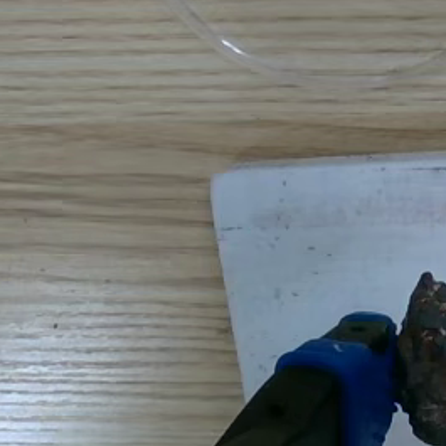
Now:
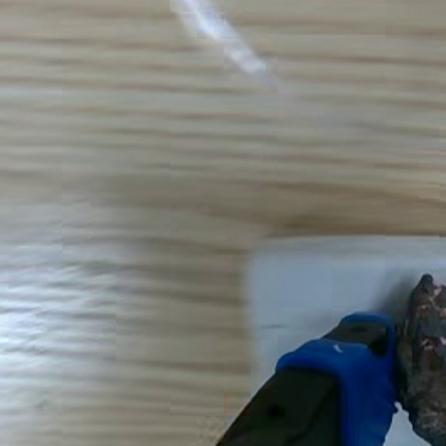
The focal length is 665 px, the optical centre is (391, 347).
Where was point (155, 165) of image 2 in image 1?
[139, 113]
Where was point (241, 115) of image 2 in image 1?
[202, 68]
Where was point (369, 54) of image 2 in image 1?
[294, 14]
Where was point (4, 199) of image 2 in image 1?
[24, 149]
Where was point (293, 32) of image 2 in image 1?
[237, 1]
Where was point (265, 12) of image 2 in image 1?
out of view
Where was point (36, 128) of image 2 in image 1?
[48, 90]
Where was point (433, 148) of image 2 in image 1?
[348, 84]
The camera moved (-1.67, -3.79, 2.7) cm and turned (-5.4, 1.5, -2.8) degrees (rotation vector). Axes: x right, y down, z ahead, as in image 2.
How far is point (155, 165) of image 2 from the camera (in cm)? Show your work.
Same point in image 1: (139, 113)
Lens distortion: small
Without the rotation = (139, 113) rotated by (5.4, -1.5, 2.8) degrees = (122, 24)
Shift in y = 24 - 165 = -141 px
Pixels from centre = 24 - 347 = -323 px
Depth = (focal length * move down - pixels from centre * move ahead) / shift = (665 * (-3.79) - (-323) * 2.7) / (-141) = (-2520.35 - (-872.1)) / (-141) = -1648.25 / (-141) = 11.7 cm
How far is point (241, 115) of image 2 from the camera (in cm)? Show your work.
Same point in image 1: (202, 68)
Lens distortion: small
Without the rotation = (202, 68) rotated by (5.4, -1.5, 2.8) degrees = (190, -22)
Shift in y = -22 - 115 = -137 px
Pixels from centre = -22 - 347 = -369 px
Depth = (focal length * move down - pixels from centre * move ahead) / shift = (665 * (-3.79) - (-369) * 2.7) / (-137) = (-2520.35 - (-996.3)) / (-137) = -1524.05 / (-137) = 11.1 cm
